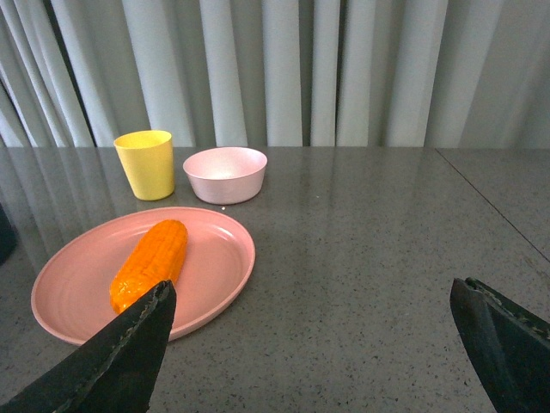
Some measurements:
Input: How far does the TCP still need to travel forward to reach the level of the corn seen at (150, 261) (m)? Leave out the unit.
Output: 0.16
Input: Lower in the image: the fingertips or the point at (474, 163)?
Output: The fingertips
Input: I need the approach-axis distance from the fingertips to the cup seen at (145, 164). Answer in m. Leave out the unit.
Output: 0.35
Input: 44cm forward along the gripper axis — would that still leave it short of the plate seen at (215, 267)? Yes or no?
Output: No
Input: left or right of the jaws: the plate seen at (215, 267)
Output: left
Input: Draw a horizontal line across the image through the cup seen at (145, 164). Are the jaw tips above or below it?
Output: Below
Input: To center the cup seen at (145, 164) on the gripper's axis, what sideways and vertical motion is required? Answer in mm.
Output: 184 left and 107 down
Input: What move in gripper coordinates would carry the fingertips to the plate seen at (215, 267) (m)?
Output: 0.07 left, 0.16 down and 0.20 forward
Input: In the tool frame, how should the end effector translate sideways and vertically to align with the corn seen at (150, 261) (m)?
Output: 0.12 left and 0.12 down
